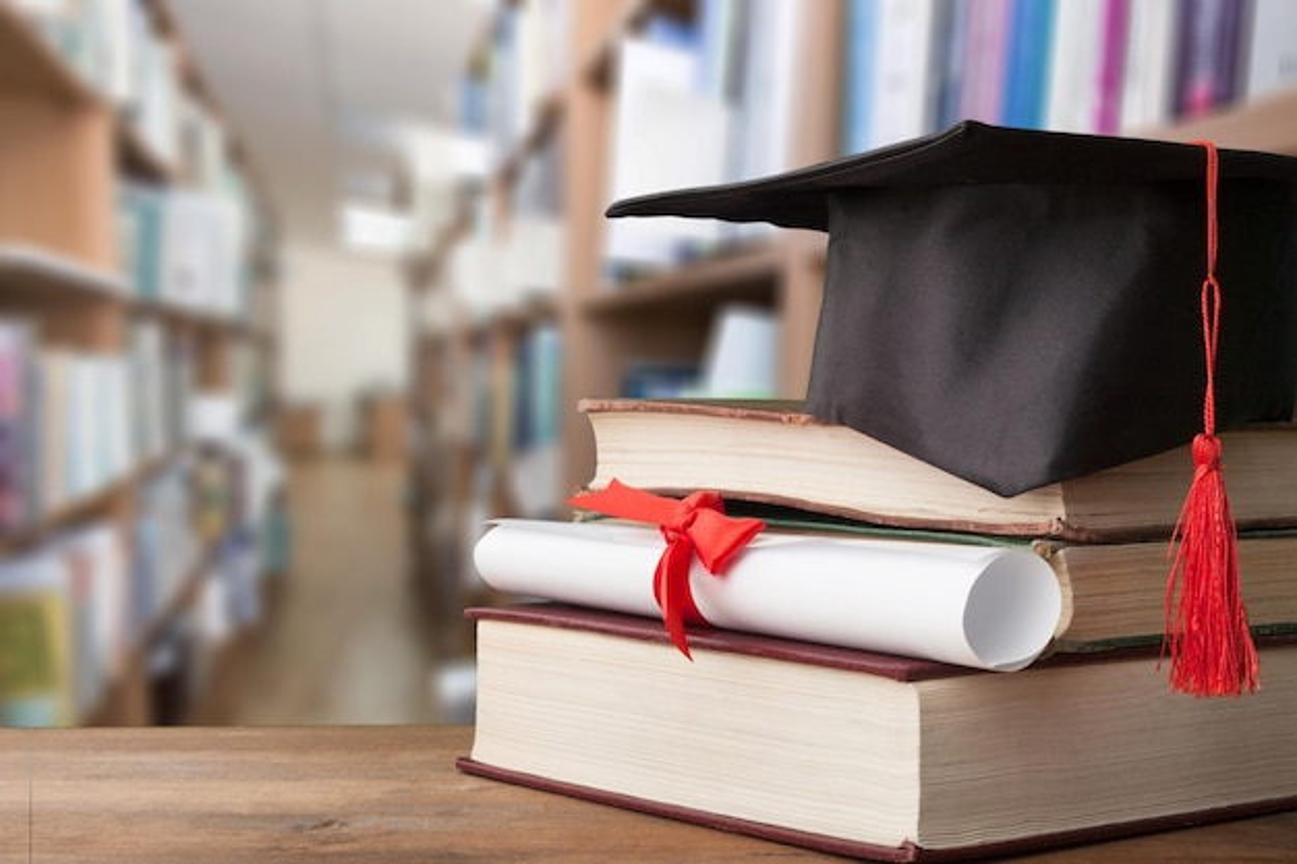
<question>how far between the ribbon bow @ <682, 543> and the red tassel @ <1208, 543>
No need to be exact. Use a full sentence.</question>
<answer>distance from the ribbon bow @ <682, 543> to the red tassel @ <1208, 543> is roughly 196 mm</answer>
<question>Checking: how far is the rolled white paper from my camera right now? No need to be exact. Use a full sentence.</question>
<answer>The distance between the lens and the rolled white paper is 657 mm.</answer>
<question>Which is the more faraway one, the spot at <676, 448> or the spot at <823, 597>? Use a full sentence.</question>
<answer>Of the spot at <676, 448> and the spot at <823, 597>, the camera is farther from the spot at <676, 448>.</answer>
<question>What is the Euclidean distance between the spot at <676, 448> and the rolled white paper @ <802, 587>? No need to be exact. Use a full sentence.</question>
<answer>From the spot at <676, 448> to the rolled white paper @ <802, 587> it is 135 mm.</answer>
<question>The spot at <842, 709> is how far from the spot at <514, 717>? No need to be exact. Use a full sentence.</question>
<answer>Taking depth into account, the spot at <514, 717> and the spot at <842, 709> are 158 mm apart.</answer>
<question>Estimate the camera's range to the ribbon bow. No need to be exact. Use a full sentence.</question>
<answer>Measured from the camera, the ribbon bow is 689 mm away.</answer>
